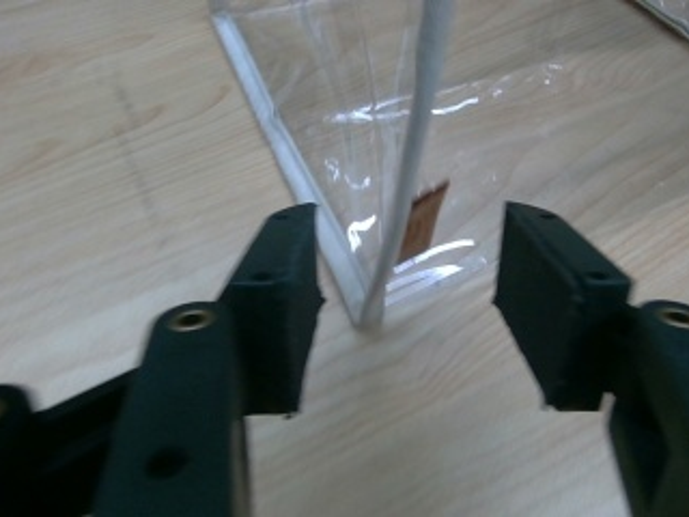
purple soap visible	No
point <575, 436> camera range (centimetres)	15
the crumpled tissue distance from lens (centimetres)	No crumpled tissue visible
